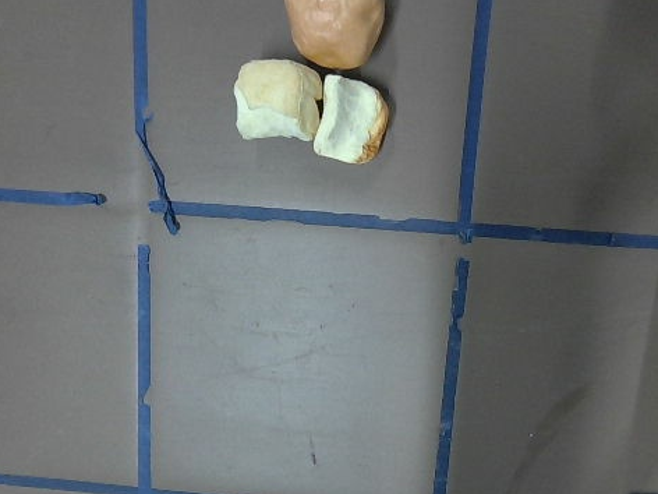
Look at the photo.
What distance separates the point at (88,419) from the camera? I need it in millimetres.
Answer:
530 mm.
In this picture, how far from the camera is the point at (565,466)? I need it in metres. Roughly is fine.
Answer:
0.49 m.
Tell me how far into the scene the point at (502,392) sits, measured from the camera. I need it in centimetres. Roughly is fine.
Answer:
48 cm.
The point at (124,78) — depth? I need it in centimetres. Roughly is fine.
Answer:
48 cm.
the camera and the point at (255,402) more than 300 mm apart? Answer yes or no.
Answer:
Yes.
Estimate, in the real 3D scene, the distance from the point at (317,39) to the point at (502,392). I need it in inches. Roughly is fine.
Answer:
11 in.
